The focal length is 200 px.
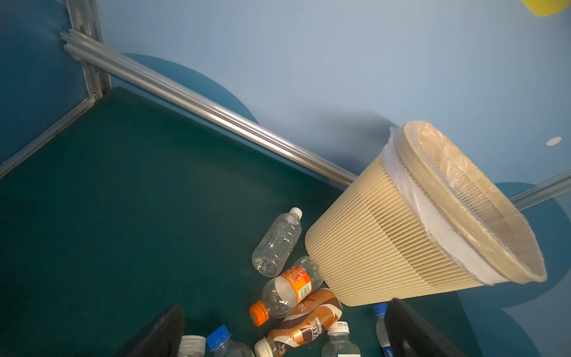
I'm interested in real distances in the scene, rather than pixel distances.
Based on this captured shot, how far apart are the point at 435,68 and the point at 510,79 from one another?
0.497 ft

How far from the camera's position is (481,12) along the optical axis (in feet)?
1.071

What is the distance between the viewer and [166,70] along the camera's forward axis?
1.413ft

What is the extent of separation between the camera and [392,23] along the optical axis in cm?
34.5

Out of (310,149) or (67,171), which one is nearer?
(67,171)

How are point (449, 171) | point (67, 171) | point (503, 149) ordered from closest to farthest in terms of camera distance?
1. point (67, 171)
2. point (449, 171)
3. point (503, 149)

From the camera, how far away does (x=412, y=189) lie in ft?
0.865

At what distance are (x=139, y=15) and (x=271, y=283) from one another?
50.7cm

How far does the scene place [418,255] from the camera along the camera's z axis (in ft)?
0.926

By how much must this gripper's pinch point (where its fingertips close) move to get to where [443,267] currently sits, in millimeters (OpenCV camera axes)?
(219, 42, 174)

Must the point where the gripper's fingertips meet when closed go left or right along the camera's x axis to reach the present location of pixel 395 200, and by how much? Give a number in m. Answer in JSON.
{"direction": "right", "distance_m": 0.163}

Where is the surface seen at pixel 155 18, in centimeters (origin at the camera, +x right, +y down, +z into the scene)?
(-22.9, -29.8, 36.3)

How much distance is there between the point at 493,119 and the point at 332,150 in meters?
0.361

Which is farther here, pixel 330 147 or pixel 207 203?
pixel 330 147

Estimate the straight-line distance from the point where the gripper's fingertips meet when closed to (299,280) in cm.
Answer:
27.9

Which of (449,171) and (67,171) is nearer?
(67,171)

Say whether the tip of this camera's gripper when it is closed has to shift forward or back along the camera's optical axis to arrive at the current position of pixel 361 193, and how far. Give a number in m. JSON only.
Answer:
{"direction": "forward", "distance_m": 0.237}

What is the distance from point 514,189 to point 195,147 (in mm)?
924

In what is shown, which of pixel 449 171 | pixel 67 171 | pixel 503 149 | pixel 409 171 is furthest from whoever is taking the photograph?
pixel 503 149

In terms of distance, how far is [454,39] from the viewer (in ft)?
1.163

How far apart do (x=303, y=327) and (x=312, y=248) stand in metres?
0.155

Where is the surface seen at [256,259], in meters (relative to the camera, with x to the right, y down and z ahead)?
(-0.047, 0.114, 0.369)

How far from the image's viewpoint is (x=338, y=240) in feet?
1.262

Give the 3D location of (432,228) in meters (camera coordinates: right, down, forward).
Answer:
(0.195, 0.042, 0.258)

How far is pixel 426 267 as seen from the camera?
0.921 feet

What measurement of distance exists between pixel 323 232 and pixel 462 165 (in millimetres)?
292

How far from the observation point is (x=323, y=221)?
1.389ft
